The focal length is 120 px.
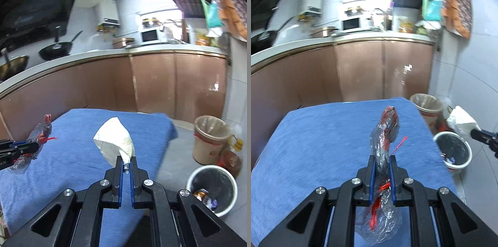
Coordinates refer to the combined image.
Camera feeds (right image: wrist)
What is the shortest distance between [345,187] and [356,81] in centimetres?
114.8

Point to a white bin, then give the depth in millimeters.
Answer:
(454, 150), 586 millimeters

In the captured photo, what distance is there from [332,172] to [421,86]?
1.100 m

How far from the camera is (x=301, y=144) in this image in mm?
304

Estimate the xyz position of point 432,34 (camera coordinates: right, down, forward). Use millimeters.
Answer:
(437, -711, 631)

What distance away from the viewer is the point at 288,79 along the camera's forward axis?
0.463 meters

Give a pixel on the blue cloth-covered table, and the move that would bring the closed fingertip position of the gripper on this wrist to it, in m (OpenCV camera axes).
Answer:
[317, 137], offset (-0.183, 0.000, 0.199)

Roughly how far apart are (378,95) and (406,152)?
3.222 feet

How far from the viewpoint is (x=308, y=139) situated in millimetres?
321

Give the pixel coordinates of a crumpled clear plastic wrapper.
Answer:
[387,131]

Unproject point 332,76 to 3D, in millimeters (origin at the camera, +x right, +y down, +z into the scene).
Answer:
(-390, -426, 951)

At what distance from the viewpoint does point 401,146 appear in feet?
0.934

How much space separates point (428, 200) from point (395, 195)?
0.070 ft

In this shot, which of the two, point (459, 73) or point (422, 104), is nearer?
point (459, 73)

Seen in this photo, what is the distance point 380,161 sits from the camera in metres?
0.104

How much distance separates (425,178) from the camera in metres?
0.212

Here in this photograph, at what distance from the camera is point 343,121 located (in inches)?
14.86

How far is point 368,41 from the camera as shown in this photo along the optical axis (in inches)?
33.06

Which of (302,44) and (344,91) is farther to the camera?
(344,91)

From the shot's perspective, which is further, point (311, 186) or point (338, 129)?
point (338, 129)
